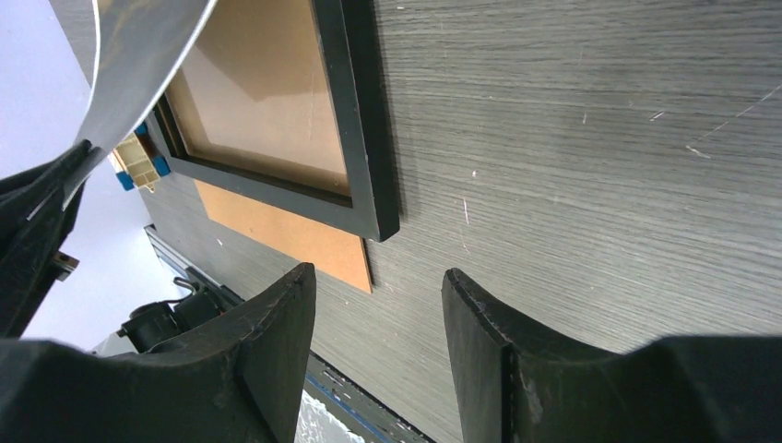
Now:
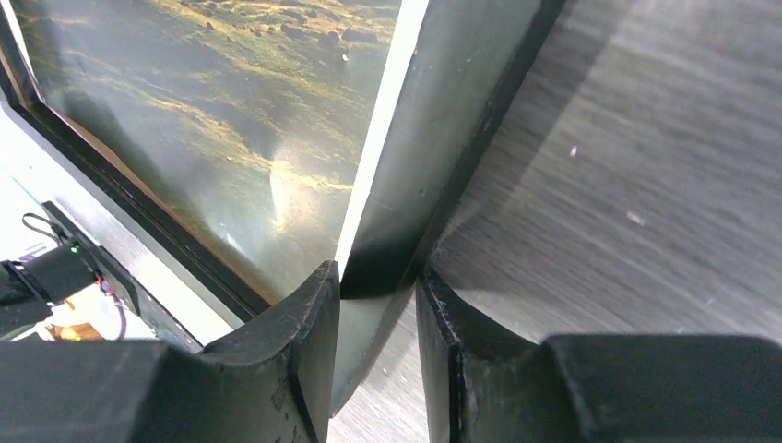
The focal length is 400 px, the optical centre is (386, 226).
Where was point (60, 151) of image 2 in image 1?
[188, 176]
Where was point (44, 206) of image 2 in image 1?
[187, 270]
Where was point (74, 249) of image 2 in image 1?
[205, 293]
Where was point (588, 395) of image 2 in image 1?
on the gripper
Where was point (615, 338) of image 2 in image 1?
on the gripper
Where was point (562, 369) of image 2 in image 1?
on the gripper
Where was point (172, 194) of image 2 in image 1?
[246, 171]
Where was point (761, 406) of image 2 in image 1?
on the gripper
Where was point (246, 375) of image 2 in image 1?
on the gripper
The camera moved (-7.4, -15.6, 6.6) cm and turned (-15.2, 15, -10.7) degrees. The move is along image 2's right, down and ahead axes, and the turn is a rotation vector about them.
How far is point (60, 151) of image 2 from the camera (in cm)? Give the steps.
Match in image 1: (188, 176)
Lens distortion: small
Corrected for the turn = (188, 176) rotated by (15.2, -15, 10.7) degrees = (34, -22)
Disparity in y = -22 - 151 = -173 px
Pixels from centre = -22 - 226 = -248 px
Depth = (focal length * move down - pixels from centre * move ahead) / disparity = (400 * (-15.6) - (-248) * 6.6) / (-173) = (-6240 - (-1636.8)) / (-173) = -4603.2 / (-173) = 26.6 cm
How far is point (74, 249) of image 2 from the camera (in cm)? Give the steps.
Match in image 1: (205, 293)
Lens distortion: small
Corrected for the turn = (205, 293) rotated by (15.2, -15, 10.7) degrees = (57, 136)
Disparity in y = 136 - 249 = -113 px
Pixels from centre = 136 - 226 = -90 px
Depth = (focal length * move down - pixels from centre * move ahead) / disparity = (400 * (-15.6) - (-90) * 6.6) / (-113) = (-6240 - (-594)) / (-113) = -5646 / (-113) = 50.0 cm
